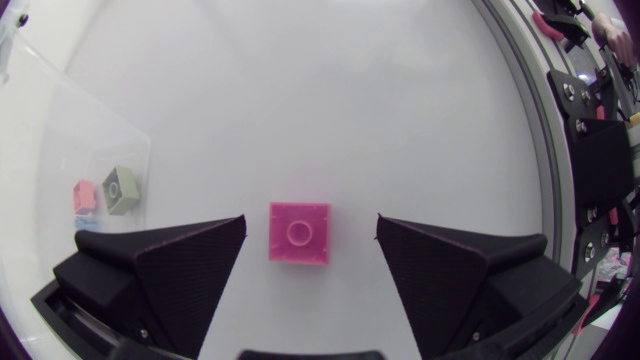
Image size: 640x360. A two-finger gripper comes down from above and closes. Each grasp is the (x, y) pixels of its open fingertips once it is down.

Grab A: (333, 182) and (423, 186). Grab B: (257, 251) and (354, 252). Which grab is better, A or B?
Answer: B

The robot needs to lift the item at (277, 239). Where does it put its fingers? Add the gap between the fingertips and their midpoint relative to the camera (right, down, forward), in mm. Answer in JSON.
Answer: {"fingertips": [[260, 227], [350, 232]], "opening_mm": 53, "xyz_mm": [-4, 39, 126]}

